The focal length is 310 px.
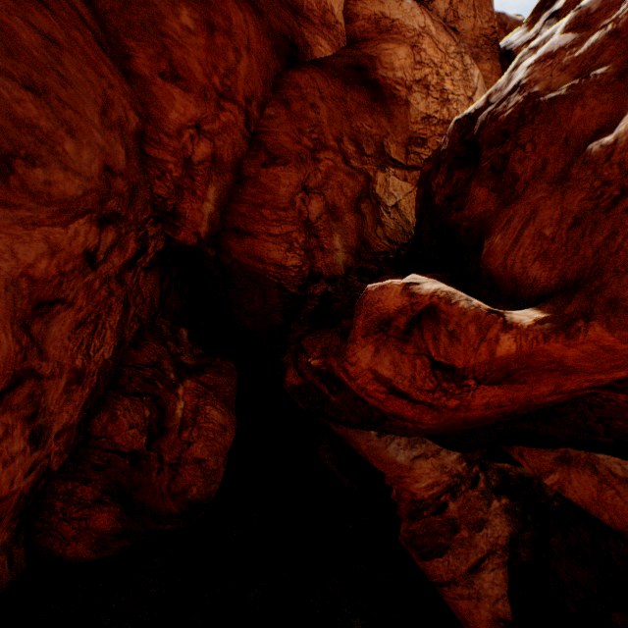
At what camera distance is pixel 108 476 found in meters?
11.1

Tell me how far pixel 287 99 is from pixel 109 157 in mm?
7249

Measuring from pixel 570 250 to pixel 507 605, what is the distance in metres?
10.8

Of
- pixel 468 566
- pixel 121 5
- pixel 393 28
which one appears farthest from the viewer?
pixel 393 28

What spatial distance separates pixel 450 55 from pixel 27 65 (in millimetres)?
16363

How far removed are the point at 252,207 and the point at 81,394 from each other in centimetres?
946

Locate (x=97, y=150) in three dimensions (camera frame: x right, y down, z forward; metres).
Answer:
(-6.41, -4.84, 9.30)

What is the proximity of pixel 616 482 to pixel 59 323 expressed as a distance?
17.3 metres

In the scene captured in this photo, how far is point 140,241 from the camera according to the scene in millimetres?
12078

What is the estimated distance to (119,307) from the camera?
1169cm

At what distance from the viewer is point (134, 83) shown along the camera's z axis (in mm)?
11211

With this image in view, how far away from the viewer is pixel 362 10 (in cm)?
1372

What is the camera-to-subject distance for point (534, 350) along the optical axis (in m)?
5.12

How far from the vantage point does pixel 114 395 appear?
12.0 m

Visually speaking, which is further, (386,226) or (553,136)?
(386,226)

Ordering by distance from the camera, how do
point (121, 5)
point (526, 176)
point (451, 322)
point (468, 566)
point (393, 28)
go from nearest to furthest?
point (451, 322) < point (526, 176) < point (468, 566) < point (121, 5) < point (393, 28)

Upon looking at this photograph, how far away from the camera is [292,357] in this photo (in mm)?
10656

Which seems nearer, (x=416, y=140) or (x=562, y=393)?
(x=562, y=393)

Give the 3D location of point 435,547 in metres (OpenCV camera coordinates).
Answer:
(4.09, 7.86, 10.59)

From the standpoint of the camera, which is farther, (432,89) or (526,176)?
(432,89)

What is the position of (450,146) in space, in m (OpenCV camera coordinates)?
(4.06, -4.96, 9.31)

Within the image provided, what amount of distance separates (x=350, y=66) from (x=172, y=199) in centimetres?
933

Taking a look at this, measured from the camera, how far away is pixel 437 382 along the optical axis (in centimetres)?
641
